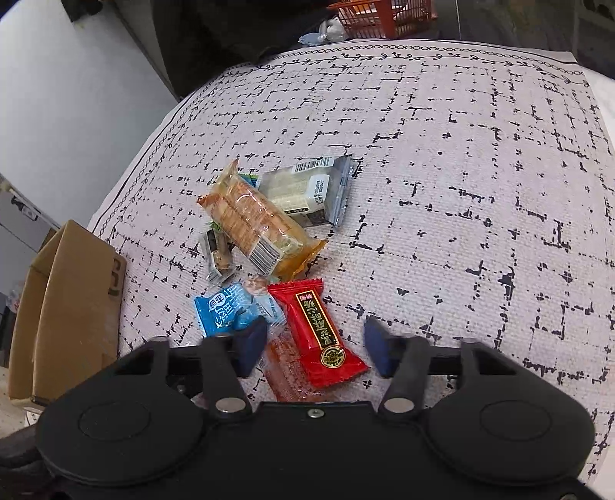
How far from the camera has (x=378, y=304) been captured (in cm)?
15.8

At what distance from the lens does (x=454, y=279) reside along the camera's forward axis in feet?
0.489

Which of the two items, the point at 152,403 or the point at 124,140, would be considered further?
the point at 124,140

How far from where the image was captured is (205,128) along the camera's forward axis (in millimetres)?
356

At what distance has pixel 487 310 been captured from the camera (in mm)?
134

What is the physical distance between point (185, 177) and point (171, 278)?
138mm

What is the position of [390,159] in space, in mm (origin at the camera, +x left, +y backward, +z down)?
(-58, -210, -73)

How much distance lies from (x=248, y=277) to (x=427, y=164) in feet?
0.517

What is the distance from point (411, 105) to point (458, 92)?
0.173 feet

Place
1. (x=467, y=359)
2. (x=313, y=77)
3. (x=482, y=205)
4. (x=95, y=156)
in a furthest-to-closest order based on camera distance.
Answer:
(x=95, y=156)
(x=313, y=77)
(x=482, y=205)
(x=467, y=359)

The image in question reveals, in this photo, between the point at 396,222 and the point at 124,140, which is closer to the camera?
the point at 396,222

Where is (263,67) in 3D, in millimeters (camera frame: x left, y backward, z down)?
(85, -394, -305)

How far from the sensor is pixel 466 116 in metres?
0.205

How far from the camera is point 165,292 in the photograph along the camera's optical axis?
23.9 centimetres

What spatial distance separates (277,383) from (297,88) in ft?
1.076

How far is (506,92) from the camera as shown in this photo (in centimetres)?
20.3

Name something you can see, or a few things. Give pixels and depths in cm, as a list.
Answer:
- orange pack [288,369]: 13.3 cm
- red bar [317,331]: 13.3 cm
- cloth-covered table [461,154]: 18.9 cm
- pale wafer pack [307,188]: 19.2 cm

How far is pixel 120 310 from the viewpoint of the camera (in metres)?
0.258
